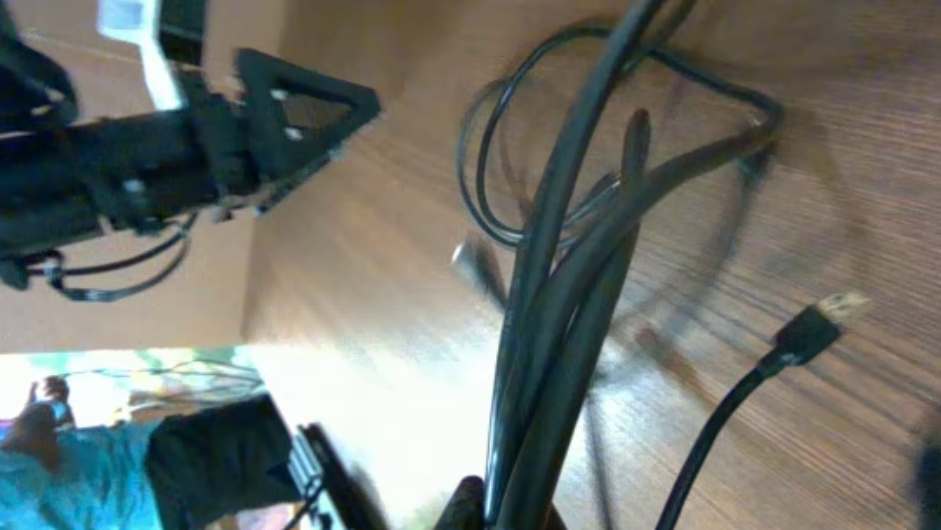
**Question:** Along the viewing direction, how far away is the small connector at column 811, row 332? Reply in plain English.
**Answer:** Looking through the camera, the small connector at column 811, row 332 is about 22.8 centimeters away.

**Question:** To grasp the small connector at column 811, row 332, what opening width is needed? Reply in plain English.
**Answer:** The small connector at column 811, row 332 measures 1.6 centimeters across.

**Question:** From the image, estimate how long the small connector at column 811, row 332 really is. Reply in plain English.
**Answer:** In the real world, the longest dimension of the small connector at column 811, row 332 is about 4.9 centimeters.

